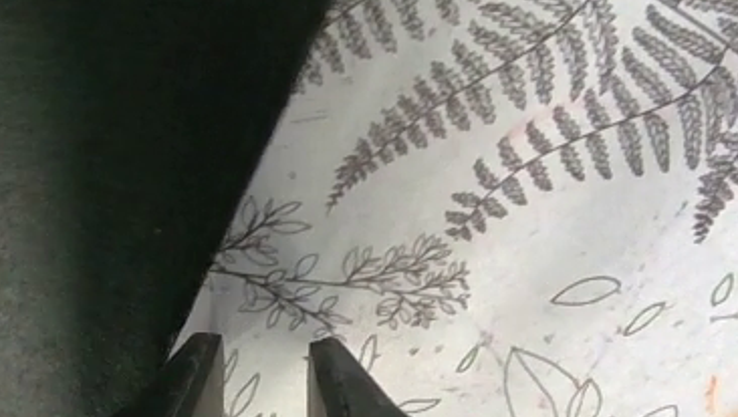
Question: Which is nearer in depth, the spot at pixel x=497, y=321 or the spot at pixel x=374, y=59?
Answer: the spot at pixel x=374, y=59

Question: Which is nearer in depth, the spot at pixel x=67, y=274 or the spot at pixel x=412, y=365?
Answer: the spot at pixel x=67, y=274

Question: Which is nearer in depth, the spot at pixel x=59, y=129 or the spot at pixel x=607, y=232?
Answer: the spot at pixel x=59, y=129

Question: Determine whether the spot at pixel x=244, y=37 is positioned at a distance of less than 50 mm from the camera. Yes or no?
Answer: no

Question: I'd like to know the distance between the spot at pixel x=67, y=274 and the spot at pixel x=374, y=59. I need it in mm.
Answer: 58 mm

